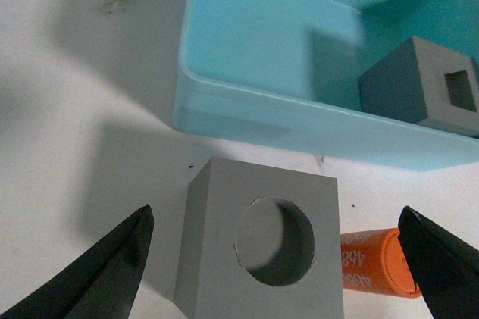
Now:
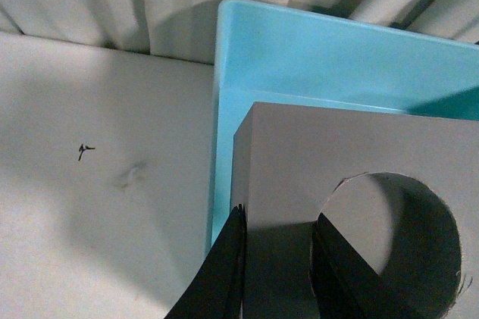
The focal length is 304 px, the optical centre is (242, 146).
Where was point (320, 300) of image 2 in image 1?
on the gripper
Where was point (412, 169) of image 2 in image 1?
moved
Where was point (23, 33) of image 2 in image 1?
out of view
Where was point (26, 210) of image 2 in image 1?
[13, 11]
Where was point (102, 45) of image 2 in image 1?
out of view
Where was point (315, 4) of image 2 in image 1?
out of view
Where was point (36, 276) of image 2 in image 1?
[24, 63]
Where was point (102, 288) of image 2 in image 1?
[85, 83]
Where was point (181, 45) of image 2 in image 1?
out of view
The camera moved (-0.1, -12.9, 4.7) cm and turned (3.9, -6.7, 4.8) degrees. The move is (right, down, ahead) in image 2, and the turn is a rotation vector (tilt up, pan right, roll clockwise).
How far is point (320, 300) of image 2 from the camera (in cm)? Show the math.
Same point in image 1: it moves with the camera, so can't triangulate
Depth by eye ≈ 8.4 cm
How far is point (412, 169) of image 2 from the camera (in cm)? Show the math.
Same point in image 1: it moved, so can't triangulate
Depth by eye ≈ 9.6 cm
